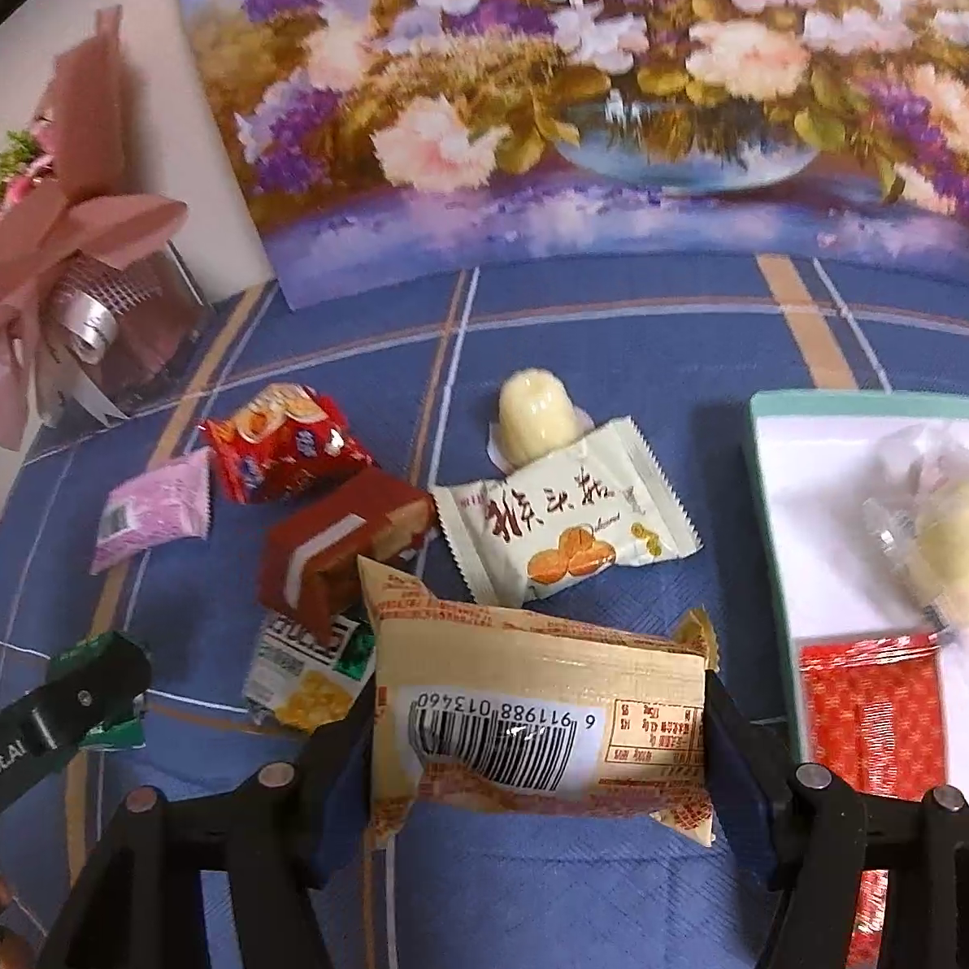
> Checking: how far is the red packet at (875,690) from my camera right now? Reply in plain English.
The camera is 5.5 inches from the red packet at (875,690).
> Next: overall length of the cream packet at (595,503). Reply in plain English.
Somewhere around 3.4 inches.
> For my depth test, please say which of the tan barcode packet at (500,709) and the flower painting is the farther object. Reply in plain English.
The flower painting is further away.
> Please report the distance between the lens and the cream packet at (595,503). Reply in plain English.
Its depth is about 7.3 inches.
